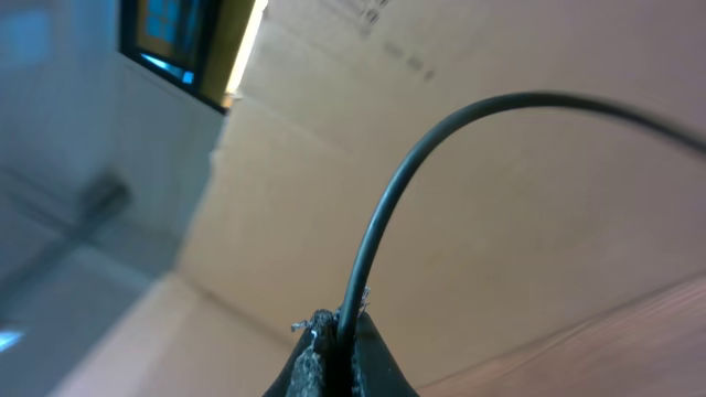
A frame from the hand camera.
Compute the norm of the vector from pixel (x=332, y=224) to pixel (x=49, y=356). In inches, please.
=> 121
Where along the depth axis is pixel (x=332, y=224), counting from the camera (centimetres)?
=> 70
